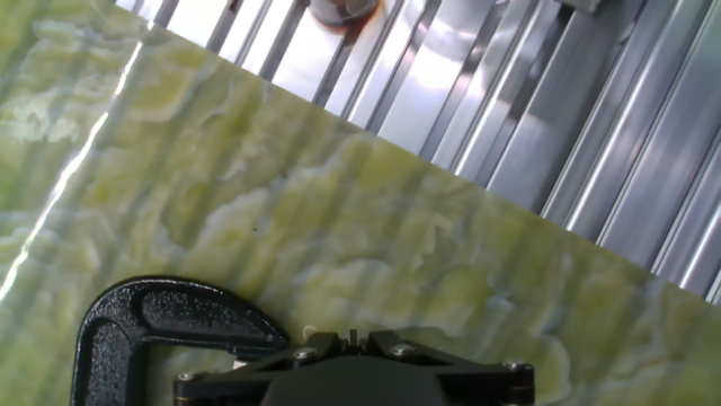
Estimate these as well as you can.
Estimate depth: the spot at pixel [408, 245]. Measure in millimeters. 334 mm
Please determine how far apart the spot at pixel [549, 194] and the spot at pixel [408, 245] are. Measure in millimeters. 97 mm
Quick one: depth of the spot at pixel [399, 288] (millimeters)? 334 mm
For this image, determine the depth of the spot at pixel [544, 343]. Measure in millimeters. 329 mm
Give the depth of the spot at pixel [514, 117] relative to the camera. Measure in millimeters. 334 mm
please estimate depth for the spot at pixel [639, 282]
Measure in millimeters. 327 mm
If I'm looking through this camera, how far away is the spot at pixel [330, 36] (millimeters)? 340 mm
